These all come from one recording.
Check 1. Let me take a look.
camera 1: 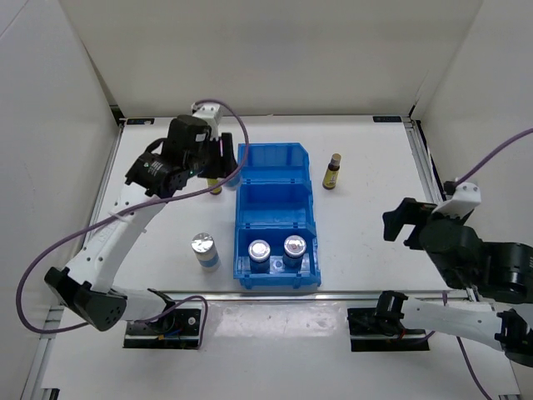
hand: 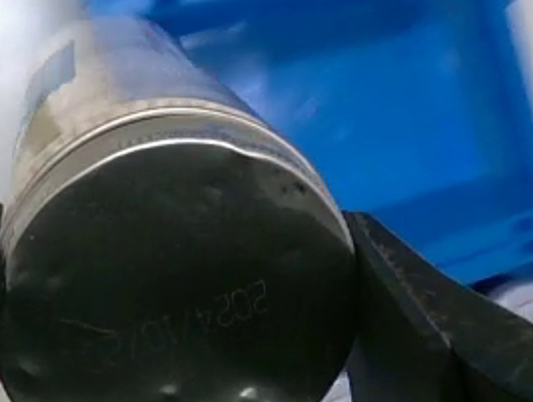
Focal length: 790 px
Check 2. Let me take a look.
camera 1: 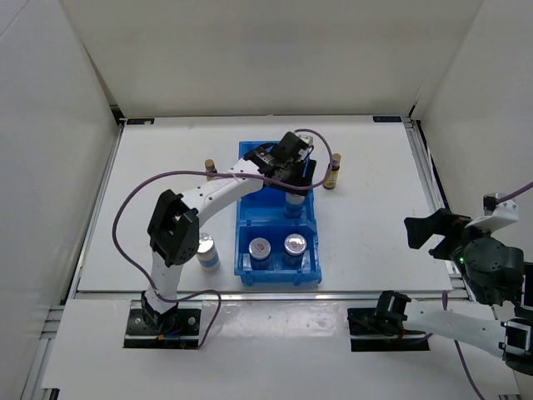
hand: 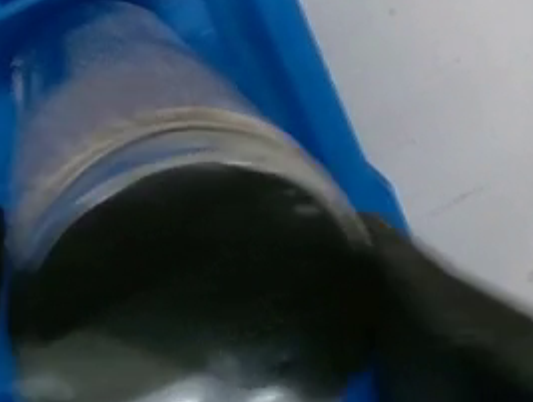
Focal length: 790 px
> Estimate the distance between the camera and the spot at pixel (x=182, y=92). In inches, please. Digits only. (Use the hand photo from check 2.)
5.2
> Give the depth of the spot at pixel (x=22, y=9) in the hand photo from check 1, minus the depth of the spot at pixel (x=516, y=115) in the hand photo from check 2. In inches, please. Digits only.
4.0
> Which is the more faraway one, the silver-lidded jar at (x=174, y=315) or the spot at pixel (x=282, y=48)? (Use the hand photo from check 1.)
spot at pixel (x=282, y=48)
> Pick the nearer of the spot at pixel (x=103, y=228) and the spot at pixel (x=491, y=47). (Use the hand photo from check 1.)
spot at pixel (x=103, y=228)
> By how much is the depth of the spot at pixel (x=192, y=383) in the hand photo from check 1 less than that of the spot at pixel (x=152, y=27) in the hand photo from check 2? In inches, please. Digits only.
3.7
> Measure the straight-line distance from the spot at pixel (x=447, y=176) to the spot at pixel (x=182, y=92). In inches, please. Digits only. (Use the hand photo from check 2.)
7.9
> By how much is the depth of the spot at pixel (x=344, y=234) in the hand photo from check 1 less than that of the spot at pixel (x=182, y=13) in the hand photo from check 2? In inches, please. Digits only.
5.2
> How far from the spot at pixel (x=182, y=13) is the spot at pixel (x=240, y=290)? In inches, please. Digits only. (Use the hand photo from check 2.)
6.4
